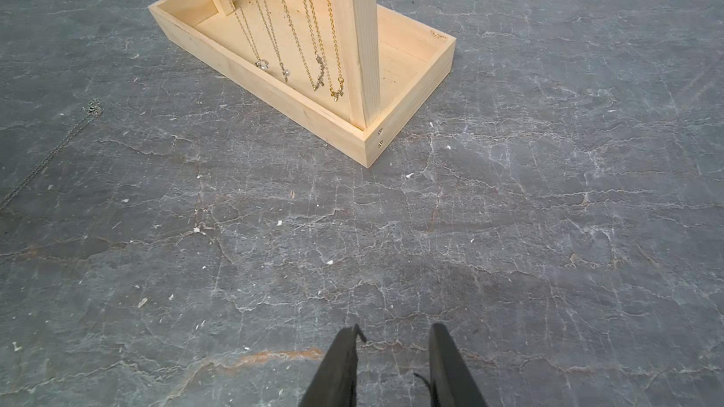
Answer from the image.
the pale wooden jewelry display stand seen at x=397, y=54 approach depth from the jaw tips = 31cm
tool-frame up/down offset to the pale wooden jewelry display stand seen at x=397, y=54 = 6cm up
